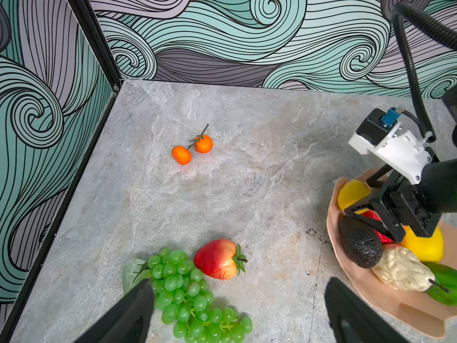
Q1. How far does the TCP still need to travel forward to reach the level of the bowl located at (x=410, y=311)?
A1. 11.2 centimeters.

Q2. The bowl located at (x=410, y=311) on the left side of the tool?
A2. No.

